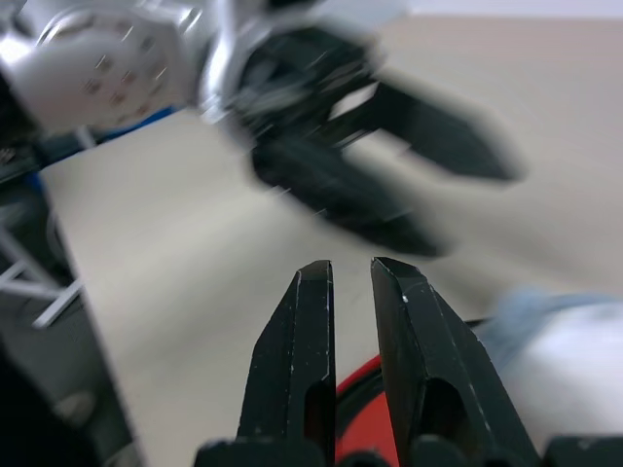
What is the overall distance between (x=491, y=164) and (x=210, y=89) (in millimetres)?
124

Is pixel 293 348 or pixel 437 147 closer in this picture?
pixel 293 348

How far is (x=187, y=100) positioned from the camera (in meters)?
0.210

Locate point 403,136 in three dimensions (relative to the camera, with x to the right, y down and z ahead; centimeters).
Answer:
(4.7, -4.7, 18.3)

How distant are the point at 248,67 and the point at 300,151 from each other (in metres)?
0.045

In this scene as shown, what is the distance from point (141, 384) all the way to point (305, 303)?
22.2 cm

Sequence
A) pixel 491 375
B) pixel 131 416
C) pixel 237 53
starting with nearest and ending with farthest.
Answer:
pixel 491 375
pixel 237 53
pixel 131 416

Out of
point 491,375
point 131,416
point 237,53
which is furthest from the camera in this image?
point 131,416

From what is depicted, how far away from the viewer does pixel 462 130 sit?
0.165m

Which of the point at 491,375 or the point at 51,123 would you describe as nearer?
the point at 491,375

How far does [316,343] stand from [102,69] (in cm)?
17.8

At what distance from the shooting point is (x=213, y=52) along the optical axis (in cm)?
16.1

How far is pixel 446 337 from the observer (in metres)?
0.067

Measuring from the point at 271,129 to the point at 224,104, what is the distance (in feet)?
0.078

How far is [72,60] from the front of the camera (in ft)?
0.568

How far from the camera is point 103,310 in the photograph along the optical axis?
31.6 cm

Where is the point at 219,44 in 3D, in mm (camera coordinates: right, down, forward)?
(-36, -79, 158)

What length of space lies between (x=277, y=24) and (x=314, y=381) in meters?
0.150

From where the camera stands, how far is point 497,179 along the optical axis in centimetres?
15.8

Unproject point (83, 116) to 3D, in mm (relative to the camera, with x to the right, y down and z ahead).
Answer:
(-112, -59, 191)

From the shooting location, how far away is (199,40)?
0.616 ft

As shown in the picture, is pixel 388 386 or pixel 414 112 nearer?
pixel 388 386

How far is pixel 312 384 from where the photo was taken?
0.198 feet
